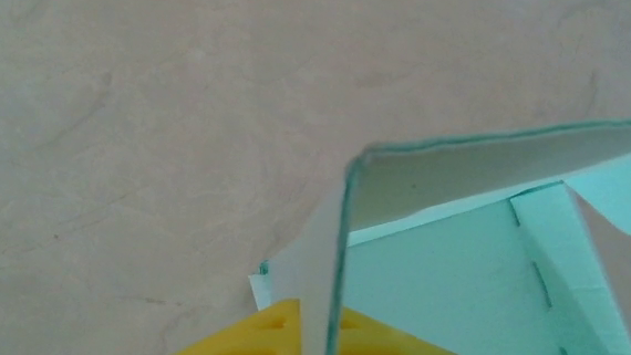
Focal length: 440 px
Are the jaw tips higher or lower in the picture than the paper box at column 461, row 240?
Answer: The jaw tips are lower in the picture.
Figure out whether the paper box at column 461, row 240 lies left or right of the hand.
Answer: It's right for the paper box at column 461, row 240.
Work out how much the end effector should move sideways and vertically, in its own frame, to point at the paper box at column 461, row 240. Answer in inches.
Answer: Move 3.1 in right and 2.3 in down.
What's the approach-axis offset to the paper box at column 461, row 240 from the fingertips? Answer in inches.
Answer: 4.3 in more.
